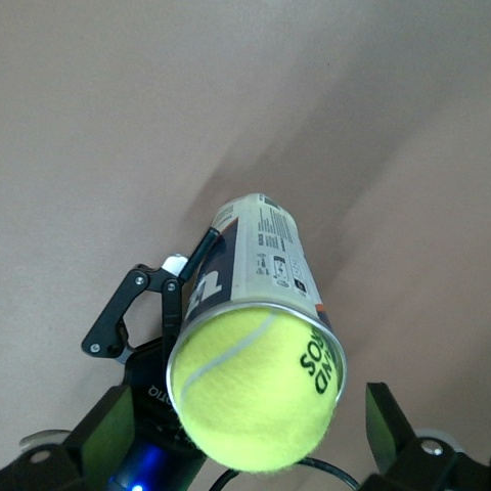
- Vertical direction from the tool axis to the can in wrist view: up
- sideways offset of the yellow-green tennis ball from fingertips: right by 0.1 inches
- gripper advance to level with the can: 1.1 inches
